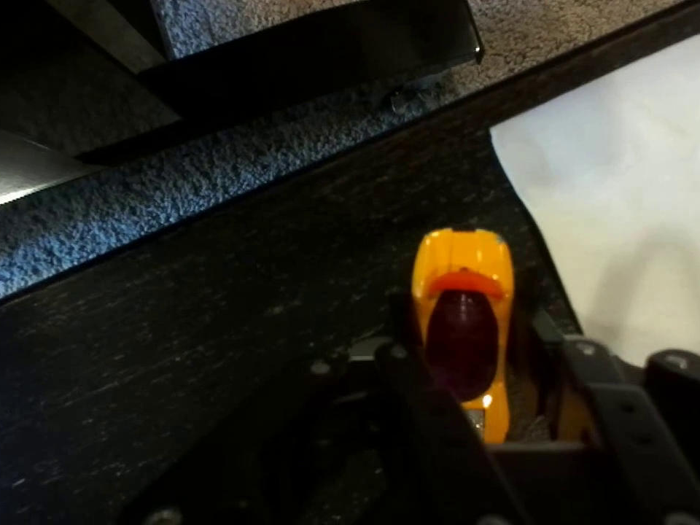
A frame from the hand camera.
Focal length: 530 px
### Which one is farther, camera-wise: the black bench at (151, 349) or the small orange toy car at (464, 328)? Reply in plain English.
When the black bench at (151, 349) and the small orange toy car at (464, 328) are compared by camera distance, the farther is the black bench.

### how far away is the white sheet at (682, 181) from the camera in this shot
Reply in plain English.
From the viewpoint of this photo, the white sheet at (682, 181) is 0.171 metres away.

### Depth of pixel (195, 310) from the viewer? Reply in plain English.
The distance from the camera to pixel (195, 310) comes out to 0.178 metres.

